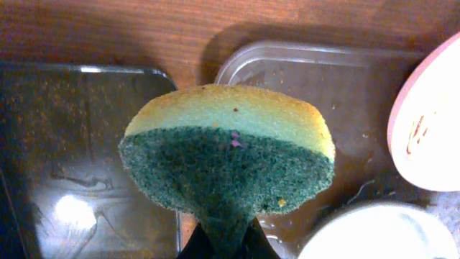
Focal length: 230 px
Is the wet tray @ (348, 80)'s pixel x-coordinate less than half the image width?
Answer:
no
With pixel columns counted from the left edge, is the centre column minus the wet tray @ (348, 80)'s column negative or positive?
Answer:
negative
